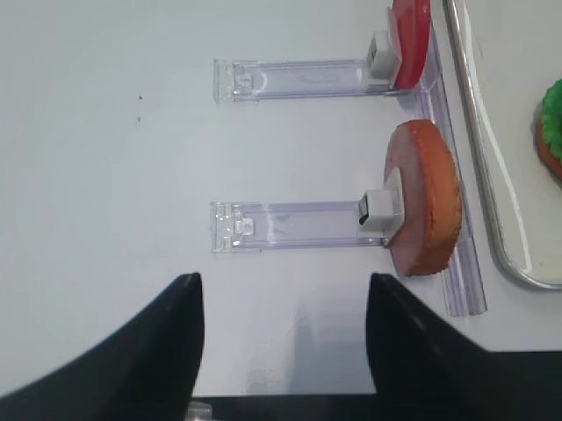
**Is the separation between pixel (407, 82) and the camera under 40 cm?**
yes

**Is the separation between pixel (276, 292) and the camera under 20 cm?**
no

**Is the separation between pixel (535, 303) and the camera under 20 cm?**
no

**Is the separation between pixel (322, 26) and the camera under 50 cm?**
yes

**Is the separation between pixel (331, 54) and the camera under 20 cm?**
no

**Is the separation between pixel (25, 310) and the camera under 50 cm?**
yes

